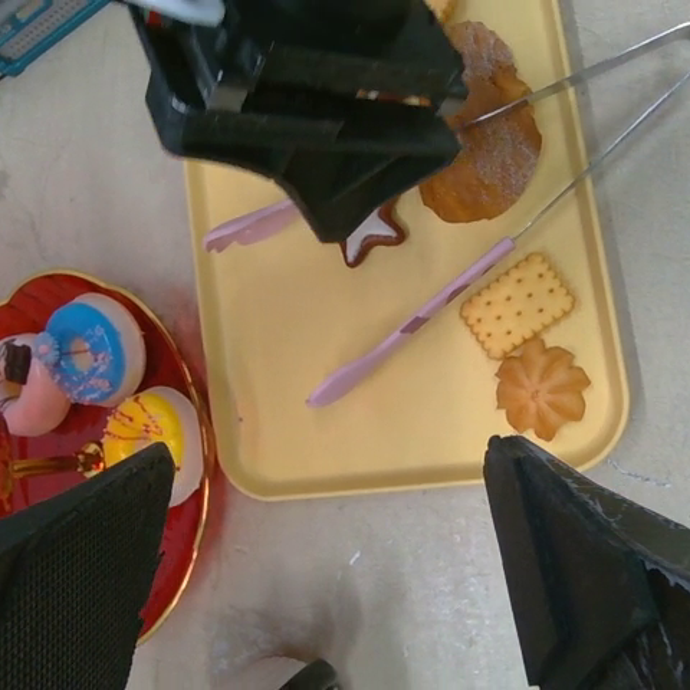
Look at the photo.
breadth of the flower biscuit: 3.9 centimeters
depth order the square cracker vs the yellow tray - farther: the yellow tray
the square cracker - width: 3.3 centimeters
